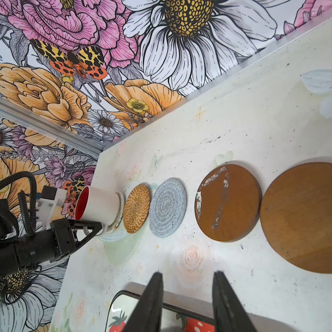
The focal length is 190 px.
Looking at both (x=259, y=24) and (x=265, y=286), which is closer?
(x=265, y=286)

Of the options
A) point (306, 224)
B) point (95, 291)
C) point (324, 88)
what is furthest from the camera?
point (95, 291)

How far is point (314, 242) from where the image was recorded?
6.67 inches

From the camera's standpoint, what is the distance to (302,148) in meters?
0.22

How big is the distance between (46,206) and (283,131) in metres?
0.47

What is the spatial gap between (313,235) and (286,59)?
25.8 cm

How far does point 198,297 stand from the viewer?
0.834 feet

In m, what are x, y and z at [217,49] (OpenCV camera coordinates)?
(0.105, -0.217, 0.374)

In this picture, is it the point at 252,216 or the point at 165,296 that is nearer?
the point at 252,216

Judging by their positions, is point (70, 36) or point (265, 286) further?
point (70, 36)

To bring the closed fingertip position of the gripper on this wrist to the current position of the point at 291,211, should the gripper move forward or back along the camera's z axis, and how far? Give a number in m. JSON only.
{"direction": "forward", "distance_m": 0.103}

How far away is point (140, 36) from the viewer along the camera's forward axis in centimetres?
38.7

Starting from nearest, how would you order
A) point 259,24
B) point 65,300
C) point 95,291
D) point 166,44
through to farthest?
point 259,24, point 166,44, point 95,291, point 65,300

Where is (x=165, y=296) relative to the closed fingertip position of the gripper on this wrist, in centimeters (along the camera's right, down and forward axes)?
(-0.9, 14.6, 20.7)

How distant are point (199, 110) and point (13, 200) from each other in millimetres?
644

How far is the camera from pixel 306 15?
296mm

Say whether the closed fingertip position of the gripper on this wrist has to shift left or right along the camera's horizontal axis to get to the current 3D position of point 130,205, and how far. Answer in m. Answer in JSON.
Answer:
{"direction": "left", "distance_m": 0.093}

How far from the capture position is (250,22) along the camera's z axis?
0.32m

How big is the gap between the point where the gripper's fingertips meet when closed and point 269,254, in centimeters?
16.8

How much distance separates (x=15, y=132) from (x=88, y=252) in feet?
1.51

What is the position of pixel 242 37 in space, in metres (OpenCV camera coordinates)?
(0.144, -0.224, 0.345)

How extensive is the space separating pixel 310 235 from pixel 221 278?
156mm

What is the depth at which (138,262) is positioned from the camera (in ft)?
1.25

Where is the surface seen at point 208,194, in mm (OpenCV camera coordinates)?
(69, 44, 292)

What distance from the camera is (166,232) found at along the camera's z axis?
1.118 feet

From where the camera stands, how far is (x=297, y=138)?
22.9 cm

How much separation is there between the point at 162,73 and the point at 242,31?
19.0 centimetres
